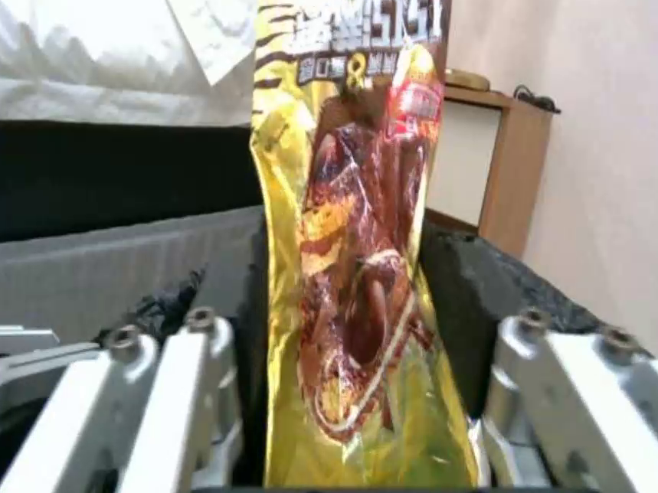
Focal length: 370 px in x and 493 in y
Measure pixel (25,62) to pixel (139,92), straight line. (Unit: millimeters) Around 141mm
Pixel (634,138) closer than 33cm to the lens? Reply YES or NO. NO
